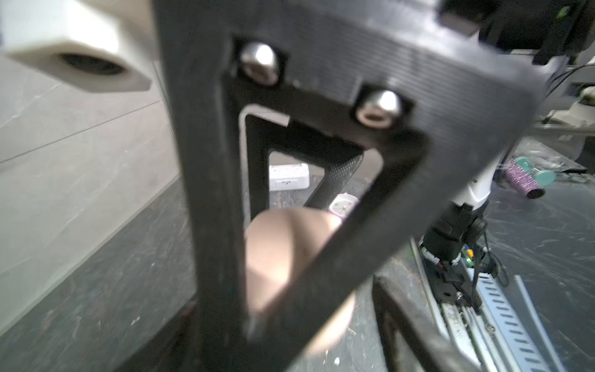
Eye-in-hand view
does pixel 435,295 sit further than 250 mm away from the lens
Return JSON.
Answer: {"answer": true}
Which has the lower depth value, pixel 528,359 or pixel 53,133? Return JSON.
Answer: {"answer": "pixel 528,359"}
Give the depth of pixel 90,115 relative to the camera. (Unit: millimeters) Roughly is fine. Return JSON.
Answer: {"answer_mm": 495}
depth check: pixel 95,208 beyond pixel 159,265? Return JSON.
Answer: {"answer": true}
Determine the distance from pixel 53,133 to pixel 90,115. (Unit: millimeters) Roughly is fine. Return JSON.
Answer: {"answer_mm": 84}
i need the depth for pixel 95,126
(Unit: millimeters) Roughly is fine. Return JSON.
Answer: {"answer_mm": 507}
